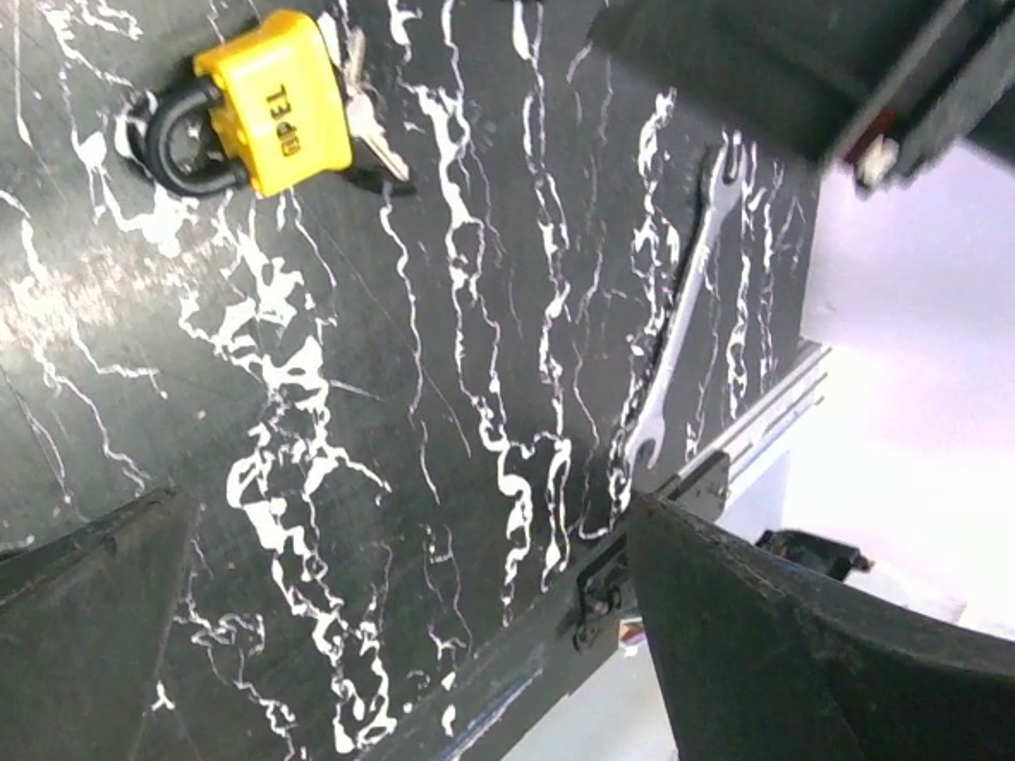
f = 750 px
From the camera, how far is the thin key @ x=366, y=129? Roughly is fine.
267mm
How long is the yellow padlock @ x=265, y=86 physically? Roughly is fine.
64mm
